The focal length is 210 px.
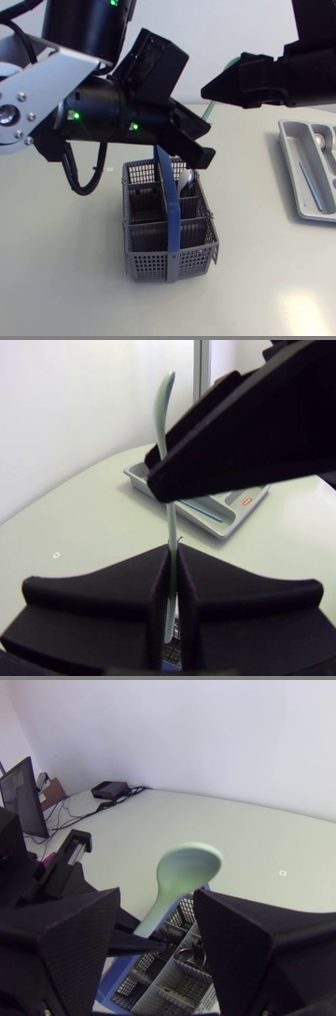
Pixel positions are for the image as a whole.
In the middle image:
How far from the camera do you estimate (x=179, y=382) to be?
1001 millimetres

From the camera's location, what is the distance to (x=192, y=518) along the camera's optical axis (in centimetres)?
48.5

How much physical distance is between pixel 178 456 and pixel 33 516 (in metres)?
0.63

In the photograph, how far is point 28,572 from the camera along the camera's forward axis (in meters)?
0.40

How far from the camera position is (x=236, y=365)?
1518 mm

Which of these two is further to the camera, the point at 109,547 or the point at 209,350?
the point at 209,350

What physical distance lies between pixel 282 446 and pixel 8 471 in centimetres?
69.6

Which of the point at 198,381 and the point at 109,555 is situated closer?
the point at 109,555

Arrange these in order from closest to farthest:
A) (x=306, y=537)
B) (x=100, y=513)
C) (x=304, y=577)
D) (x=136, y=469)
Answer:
1. (x=304, y=577)
2. (x=306, y=537)
3. (x=100, y=513)
4. (x=136, y=469)

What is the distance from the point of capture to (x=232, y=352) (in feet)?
4.57

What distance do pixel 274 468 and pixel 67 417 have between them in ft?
2.37

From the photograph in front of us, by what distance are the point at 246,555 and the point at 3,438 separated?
715 millimetres

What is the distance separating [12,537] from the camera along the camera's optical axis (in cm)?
48.1

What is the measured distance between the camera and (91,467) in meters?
0.75

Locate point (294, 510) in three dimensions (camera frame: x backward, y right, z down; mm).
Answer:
(-533, 363, 12)

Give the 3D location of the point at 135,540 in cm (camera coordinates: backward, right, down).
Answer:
(-48.4, -7.5, 7.5)

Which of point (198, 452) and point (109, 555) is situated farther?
point (109, 555)

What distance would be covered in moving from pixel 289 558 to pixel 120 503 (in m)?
0.46

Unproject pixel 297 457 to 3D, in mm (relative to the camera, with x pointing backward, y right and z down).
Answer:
(-62, 45, -17)

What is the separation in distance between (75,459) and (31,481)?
0.613 ft

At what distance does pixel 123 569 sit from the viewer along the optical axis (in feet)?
0.21

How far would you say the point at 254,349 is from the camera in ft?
4.68

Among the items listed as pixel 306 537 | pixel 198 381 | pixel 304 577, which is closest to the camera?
pixel 304 577
